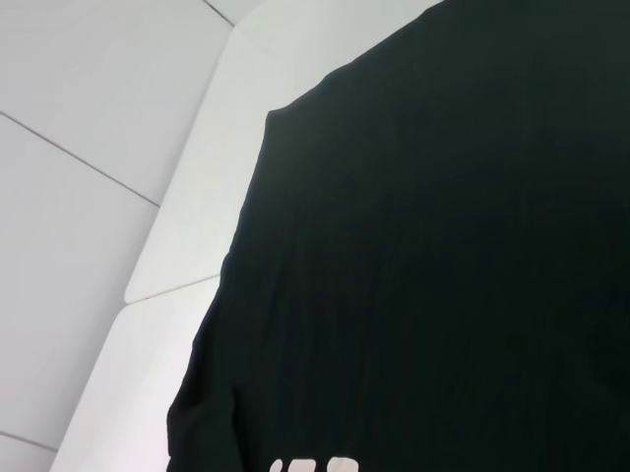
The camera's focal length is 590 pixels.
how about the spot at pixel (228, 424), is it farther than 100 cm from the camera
no
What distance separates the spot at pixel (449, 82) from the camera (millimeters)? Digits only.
535
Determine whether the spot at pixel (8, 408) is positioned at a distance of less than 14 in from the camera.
no
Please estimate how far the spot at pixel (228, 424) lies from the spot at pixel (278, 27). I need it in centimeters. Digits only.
65.7
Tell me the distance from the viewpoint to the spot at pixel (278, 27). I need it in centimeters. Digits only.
94.9
